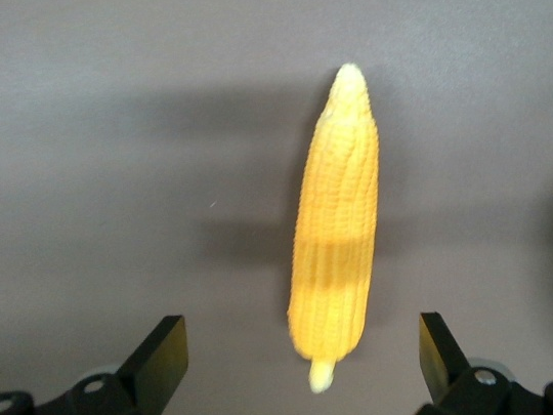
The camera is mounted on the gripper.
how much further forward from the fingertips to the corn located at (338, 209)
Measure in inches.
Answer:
2.4 in forward.
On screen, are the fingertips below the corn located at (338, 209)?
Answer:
Yes.
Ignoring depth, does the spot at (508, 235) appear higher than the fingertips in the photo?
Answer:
Yes.
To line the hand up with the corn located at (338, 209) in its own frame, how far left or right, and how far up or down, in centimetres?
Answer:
Go 1.6 cm right and 3.4 cm up.
